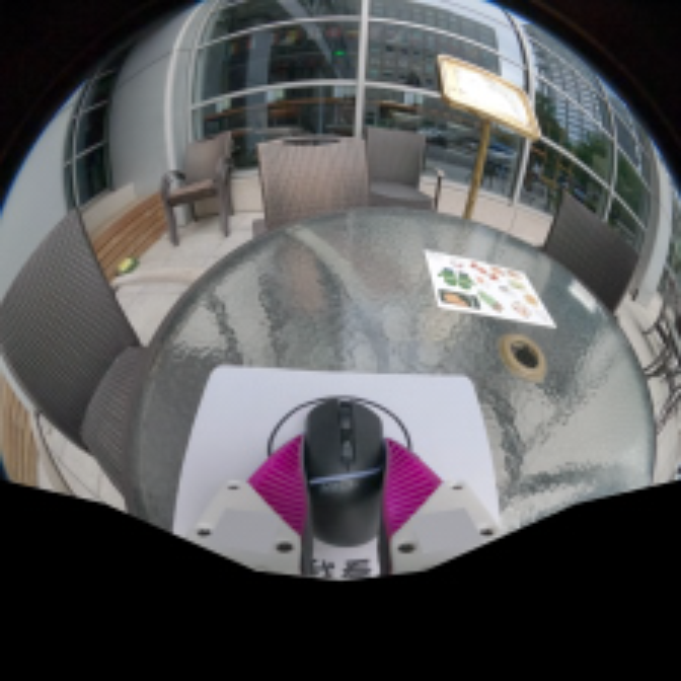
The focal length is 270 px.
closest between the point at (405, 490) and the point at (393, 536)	The point at (393, 536).
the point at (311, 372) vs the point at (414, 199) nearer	The point at (311, 372).
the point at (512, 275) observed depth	40.5 cm.
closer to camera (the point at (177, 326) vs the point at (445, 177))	The point at (177, 326).
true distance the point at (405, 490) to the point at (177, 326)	31.8 cm.
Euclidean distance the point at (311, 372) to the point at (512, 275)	40.3 cm.
